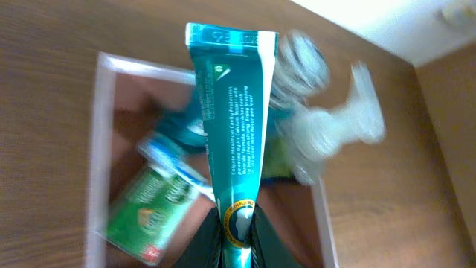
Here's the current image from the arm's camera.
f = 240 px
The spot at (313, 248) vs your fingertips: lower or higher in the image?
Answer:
The spot at (313, 248) is lower in the image.
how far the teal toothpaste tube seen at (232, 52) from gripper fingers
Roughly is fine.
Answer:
Around 6cm, I'd say.
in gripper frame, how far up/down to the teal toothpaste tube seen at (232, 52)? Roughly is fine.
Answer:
You'd move 6cm up.
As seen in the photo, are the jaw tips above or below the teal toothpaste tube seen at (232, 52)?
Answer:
In the photo, the jaw tips are below the teal toothpaste tube seen at (232, 52).
